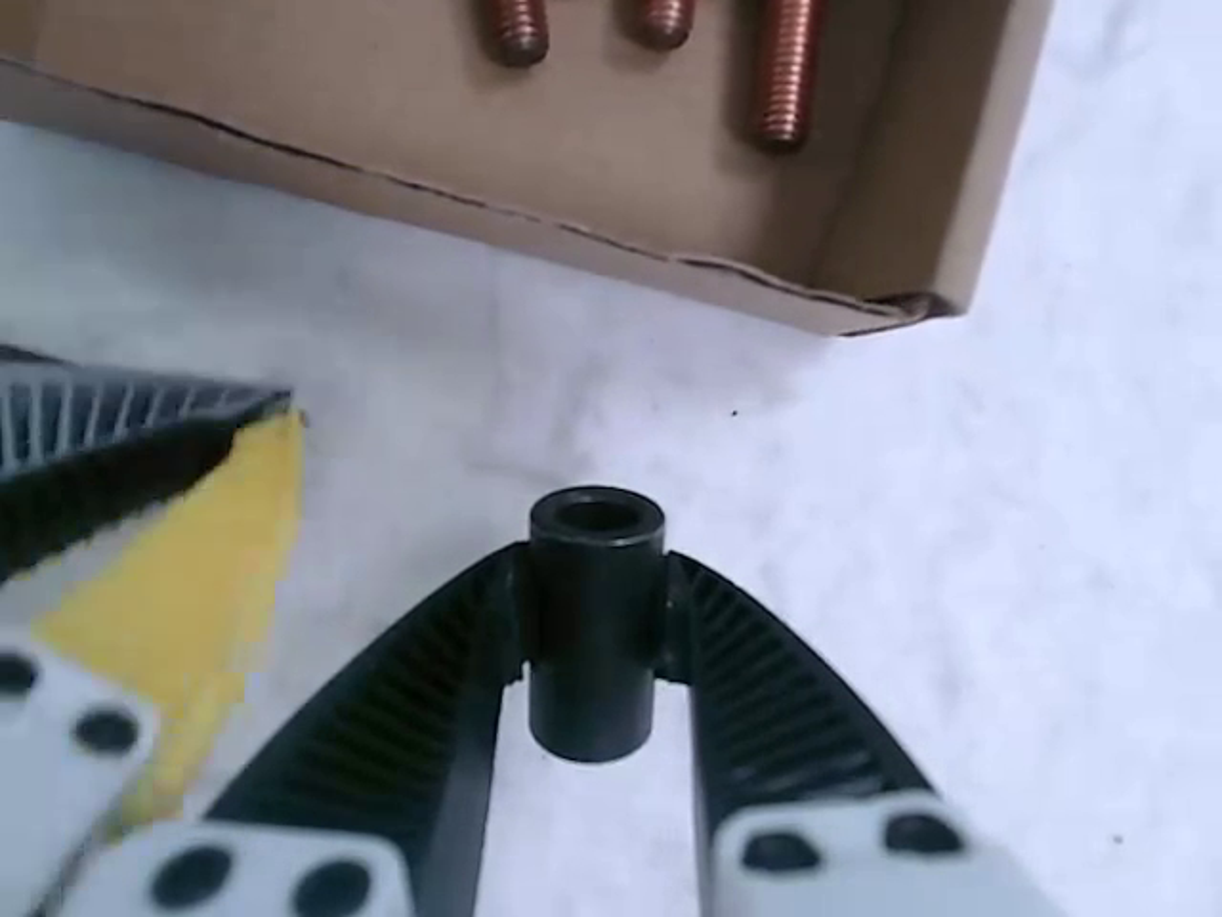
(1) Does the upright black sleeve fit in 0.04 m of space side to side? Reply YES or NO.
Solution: YES
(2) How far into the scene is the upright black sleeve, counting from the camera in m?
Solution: about 0.124 m
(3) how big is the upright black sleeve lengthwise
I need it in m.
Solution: about 0.042 m
